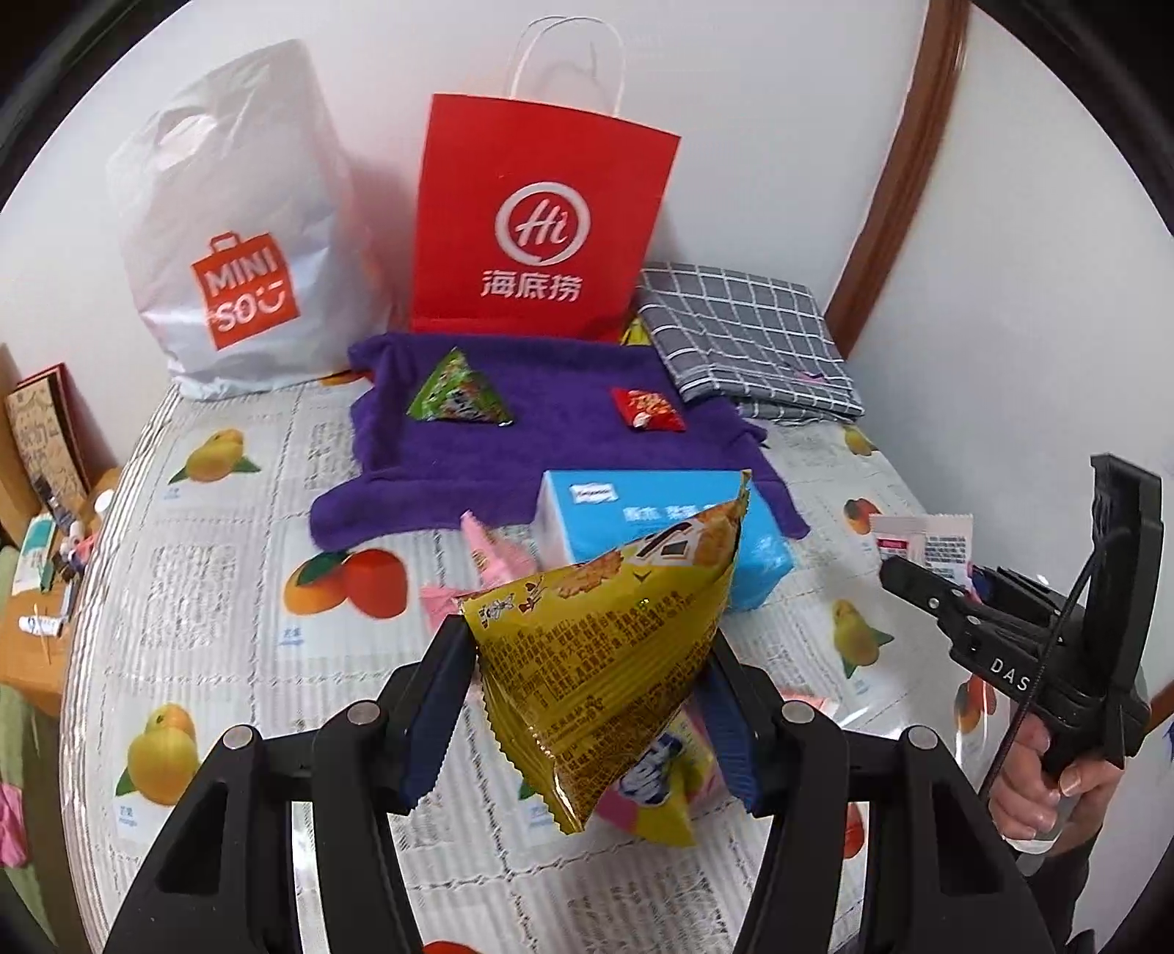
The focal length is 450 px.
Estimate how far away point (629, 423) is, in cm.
39.8
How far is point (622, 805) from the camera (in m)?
0.164
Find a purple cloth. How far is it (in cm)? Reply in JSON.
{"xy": [430, 492], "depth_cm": 27.2}
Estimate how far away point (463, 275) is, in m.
0.368
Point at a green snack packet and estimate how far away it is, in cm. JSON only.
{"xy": [454, 392], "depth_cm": 33.1}
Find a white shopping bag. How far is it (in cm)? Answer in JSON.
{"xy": [246, 246], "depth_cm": 23.7}
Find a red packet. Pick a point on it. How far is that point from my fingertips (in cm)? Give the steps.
Where the fingertips would meet: pixel (577, 627), depth: about 13.1 cm
Red packet: pixel (642, 409), depth: about 40.5 cm
Ahead = object depth - fingertip depth = 40.5 - 13.1 = 27.4 cm
Right of the fingertips: about 5.9 cm
Down from the fingertips: about -12.7 cm
Distance = sqrt(ahead^2 + right^2 + down^2) = sqrt(27.4^2 + 5.9^2 + (-12.7)^2) = 30.8 cm
